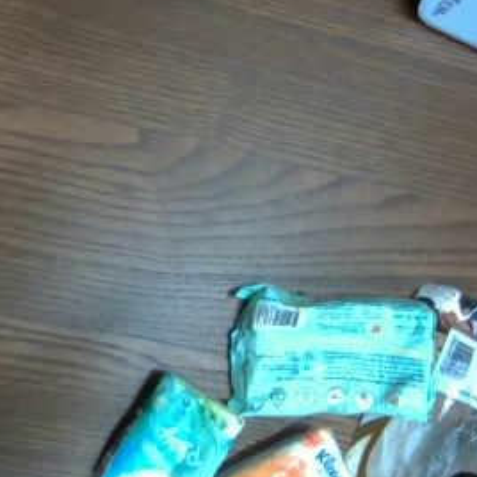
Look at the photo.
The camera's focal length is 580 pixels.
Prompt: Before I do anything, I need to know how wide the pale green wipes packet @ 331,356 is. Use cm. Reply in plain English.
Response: The width of the pale green wipes packet @ 331,356 is 6.4 centimetres.

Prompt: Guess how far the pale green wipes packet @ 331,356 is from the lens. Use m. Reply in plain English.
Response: The camera is separated from the pale green wipes packet @ 331,356 by 0.331 metres.

